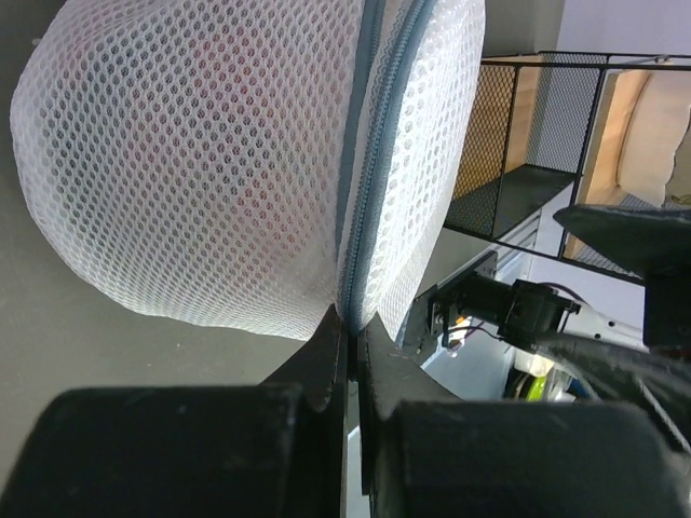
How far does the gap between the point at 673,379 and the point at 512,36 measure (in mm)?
496

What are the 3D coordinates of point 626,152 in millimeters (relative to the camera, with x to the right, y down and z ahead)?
(260, -101, 394)

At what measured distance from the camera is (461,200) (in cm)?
49.1

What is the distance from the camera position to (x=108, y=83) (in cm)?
12.1

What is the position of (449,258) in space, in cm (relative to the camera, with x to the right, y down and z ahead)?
(13.3, -0.2, 57.0)

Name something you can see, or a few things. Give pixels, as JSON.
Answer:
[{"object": "faint reddish tint", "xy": [254, 189]}]

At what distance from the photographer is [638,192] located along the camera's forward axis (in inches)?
16.34

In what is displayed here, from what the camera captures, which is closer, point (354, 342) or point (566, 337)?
point (354, 342)

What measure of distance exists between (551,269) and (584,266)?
0.535 meters

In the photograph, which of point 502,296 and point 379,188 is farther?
point 502,296

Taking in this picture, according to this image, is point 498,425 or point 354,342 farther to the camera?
point 354,342

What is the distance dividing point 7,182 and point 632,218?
0.283 meters

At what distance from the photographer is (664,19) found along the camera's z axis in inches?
23.94

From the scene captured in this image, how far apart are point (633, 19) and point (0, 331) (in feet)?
2.739

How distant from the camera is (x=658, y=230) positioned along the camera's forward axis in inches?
7.42

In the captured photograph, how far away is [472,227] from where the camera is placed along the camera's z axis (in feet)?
1.378

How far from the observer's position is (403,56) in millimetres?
93

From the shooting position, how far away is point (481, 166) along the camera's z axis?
52.2 cm
